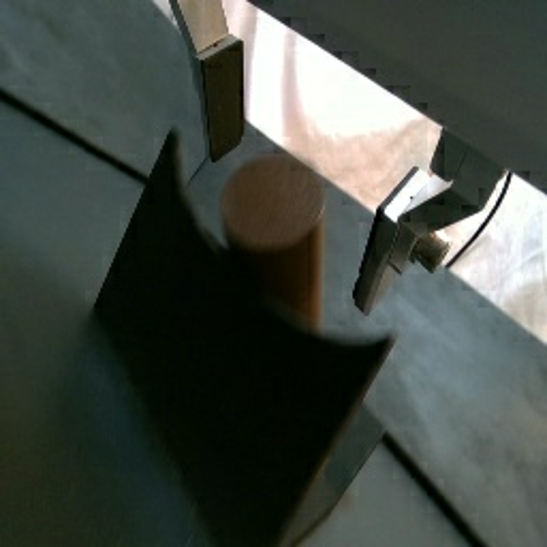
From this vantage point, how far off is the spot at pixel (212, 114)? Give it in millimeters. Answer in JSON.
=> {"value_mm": 136}
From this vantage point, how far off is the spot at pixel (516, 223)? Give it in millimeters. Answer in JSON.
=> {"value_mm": 435}
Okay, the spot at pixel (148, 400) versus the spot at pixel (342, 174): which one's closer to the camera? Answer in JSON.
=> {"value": "spot at pixel (148, 400)"}
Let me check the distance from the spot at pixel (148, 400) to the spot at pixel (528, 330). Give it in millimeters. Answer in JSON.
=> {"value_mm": 428}
